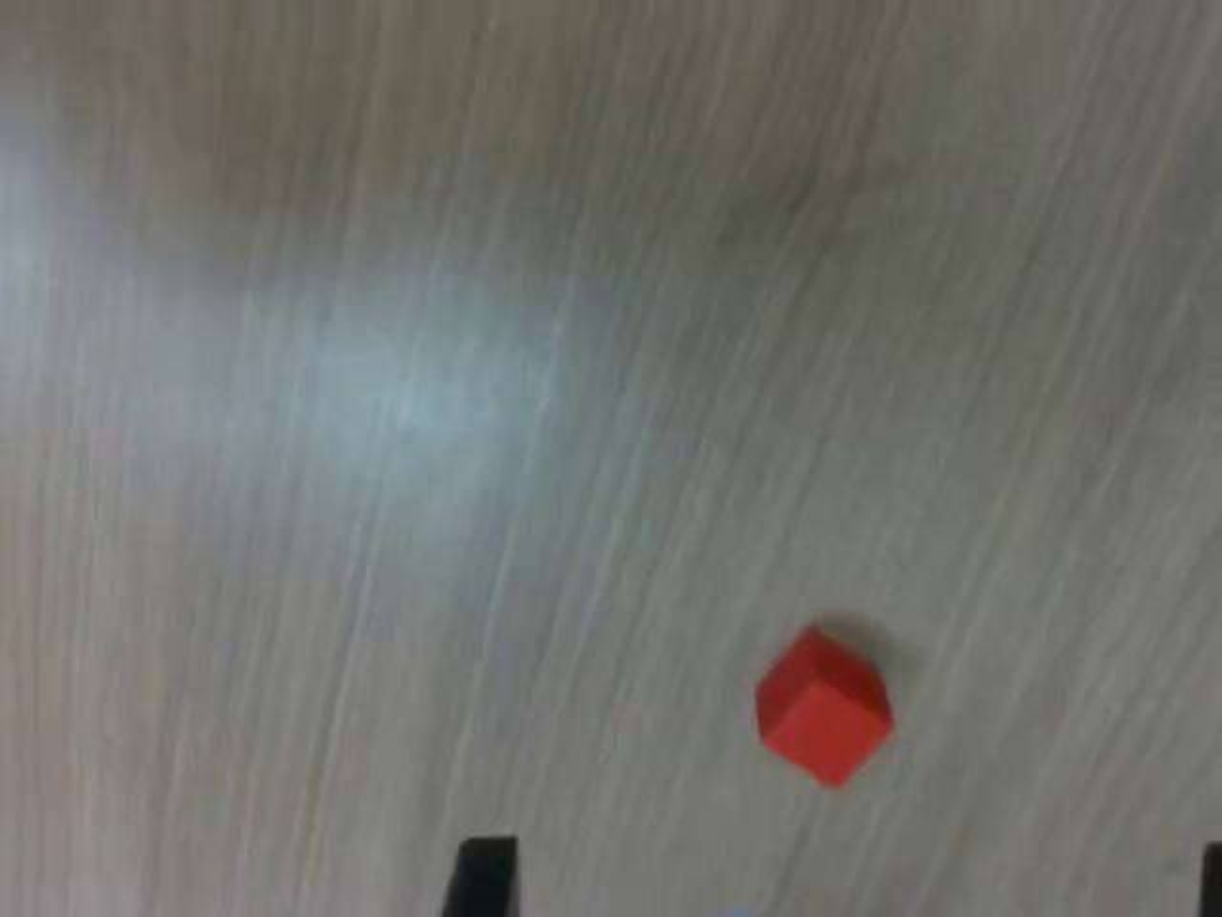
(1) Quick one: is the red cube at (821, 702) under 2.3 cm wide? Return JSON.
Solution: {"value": false}
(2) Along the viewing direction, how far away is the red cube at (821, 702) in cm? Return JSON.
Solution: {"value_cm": 30.3}
